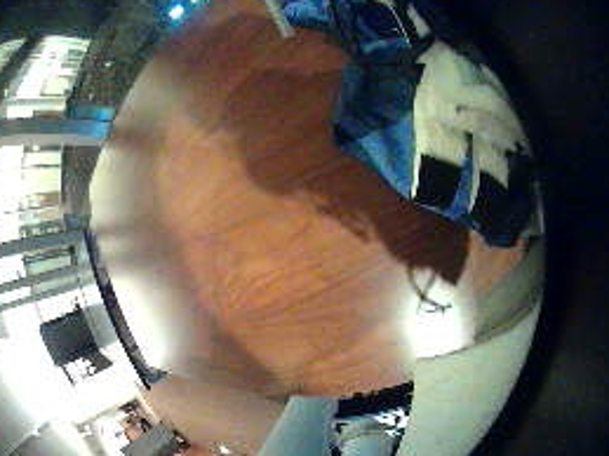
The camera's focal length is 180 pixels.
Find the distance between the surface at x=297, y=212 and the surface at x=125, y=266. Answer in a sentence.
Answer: That's roughly 14.5 inches.
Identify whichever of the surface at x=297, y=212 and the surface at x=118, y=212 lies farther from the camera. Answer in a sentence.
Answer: My answer is the surface at x=118, y=212.
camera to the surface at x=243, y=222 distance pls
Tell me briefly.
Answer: 6.3 inches from the camera.
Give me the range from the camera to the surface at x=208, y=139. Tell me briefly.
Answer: Depth: 6.2 inches.
